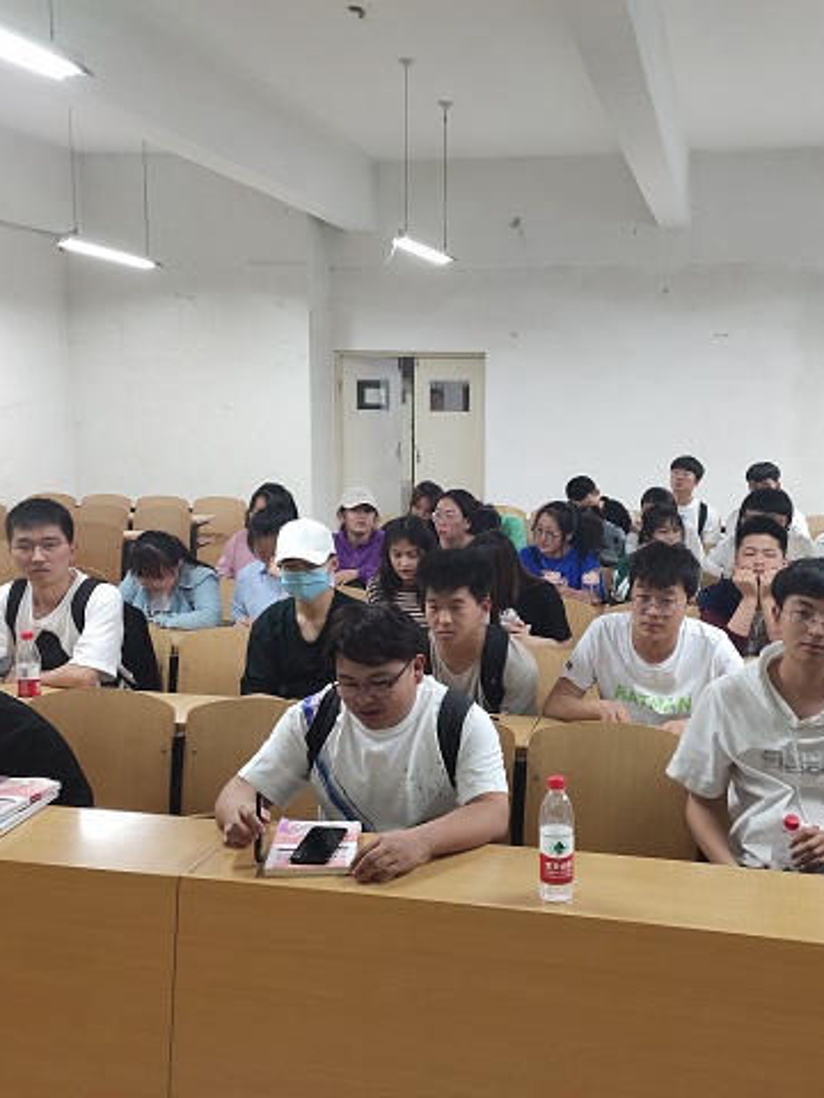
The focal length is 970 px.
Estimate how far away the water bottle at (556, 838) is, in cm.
174.3
